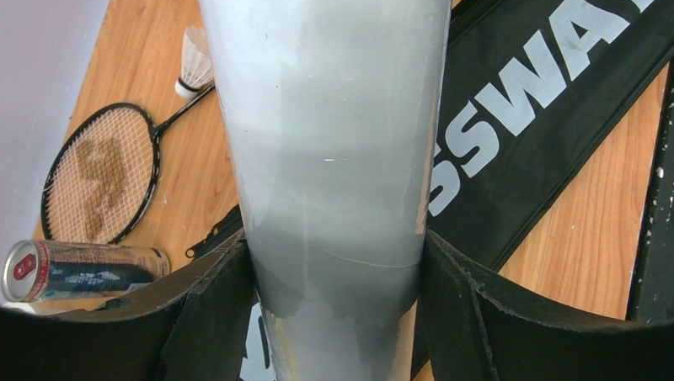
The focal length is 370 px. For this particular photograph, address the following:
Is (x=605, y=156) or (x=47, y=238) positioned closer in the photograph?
(x=605, y=156)

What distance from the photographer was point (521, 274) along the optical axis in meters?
0.264

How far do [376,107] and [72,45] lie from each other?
2.195ft

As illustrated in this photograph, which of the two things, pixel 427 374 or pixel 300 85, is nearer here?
pixel 300 85

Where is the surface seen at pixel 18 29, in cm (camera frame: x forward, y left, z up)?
(50.4, 43.9, 22.3)

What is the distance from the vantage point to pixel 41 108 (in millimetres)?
544

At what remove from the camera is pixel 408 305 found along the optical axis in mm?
122

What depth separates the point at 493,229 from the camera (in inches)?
10.73

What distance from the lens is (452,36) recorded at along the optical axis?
0.311 metres

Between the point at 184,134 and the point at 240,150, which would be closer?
the point at 240,150

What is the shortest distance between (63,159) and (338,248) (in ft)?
1.954

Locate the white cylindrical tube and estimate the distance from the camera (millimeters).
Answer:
(332, 114), 80 millimeters

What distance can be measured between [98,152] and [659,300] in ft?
2.008

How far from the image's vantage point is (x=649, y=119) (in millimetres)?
249

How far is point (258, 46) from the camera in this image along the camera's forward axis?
7.6 cm

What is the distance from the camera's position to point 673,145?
0.787ft

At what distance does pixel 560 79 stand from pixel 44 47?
663mm

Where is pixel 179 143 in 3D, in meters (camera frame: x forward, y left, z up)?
(0.444, 0.192, 0.057)
